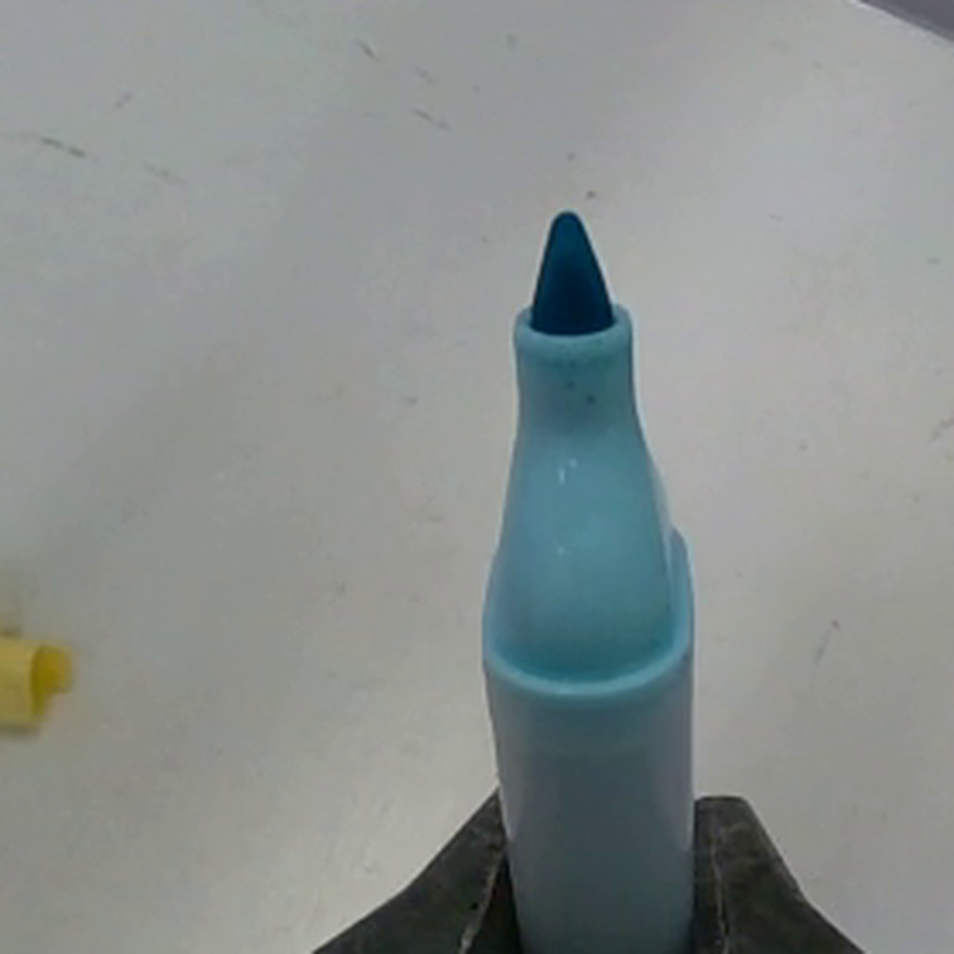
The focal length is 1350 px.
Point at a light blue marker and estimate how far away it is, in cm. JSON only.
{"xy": [589, 593], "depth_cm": 8.7}
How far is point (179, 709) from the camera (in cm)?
37.4
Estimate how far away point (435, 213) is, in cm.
49.1
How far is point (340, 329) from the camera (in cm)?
45.4
